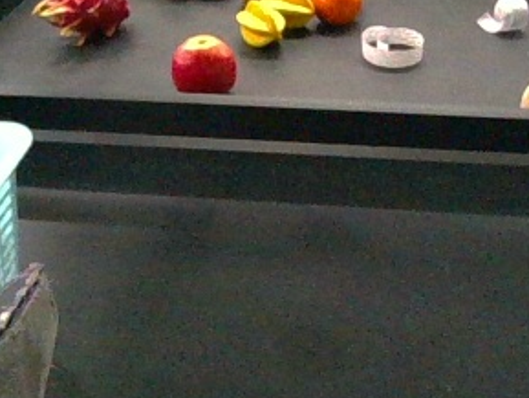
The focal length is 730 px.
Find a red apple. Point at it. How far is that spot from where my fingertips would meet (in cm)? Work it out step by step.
Where the fingertips would meet: at (332, 283), depth ≈ 10.0 cm
Red apple: at (204, 59), depth ≈ 104.4 cm
Ahead = object depth − fingertip depth = 104.4 − 10.0 = 94.4 cm
Right of the fingertips ≈ -11.0 cm
Down from the fingertips ≈ -10.7 cm
Total distance = √(ahead² + right² + down²) = √(94.4² + (-11.0)² + (-10.7)²) = 95.6 cm
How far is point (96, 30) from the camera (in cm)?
122.9
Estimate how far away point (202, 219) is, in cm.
82.6
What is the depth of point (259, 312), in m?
0.707
